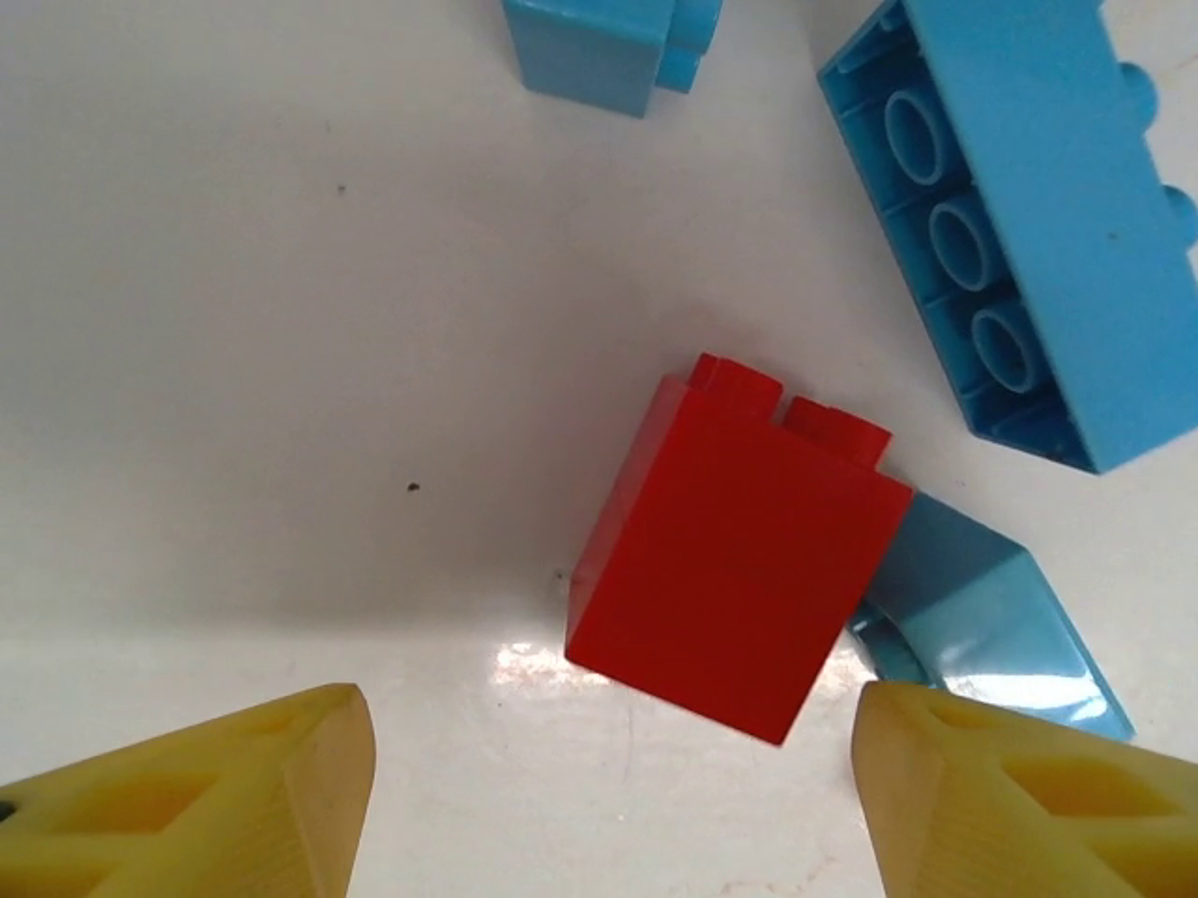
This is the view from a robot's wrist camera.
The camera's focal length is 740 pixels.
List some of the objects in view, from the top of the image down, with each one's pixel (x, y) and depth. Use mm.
1. blue toy brick: [611, 55], 88 mm
2. blue toy brick: [1006, 163], 84 mm
3. red toy brick: [730, 549], 91 mm
4. blue toy brick: [957, 605], 92 mm

